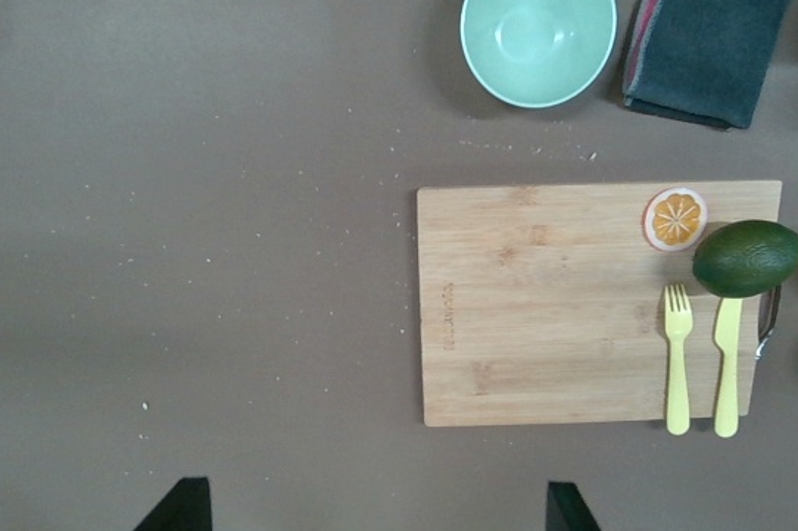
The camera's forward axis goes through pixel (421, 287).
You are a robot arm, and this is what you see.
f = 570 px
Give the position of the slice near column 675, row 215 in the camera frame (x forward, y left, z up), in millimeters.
(509, -227, 65)

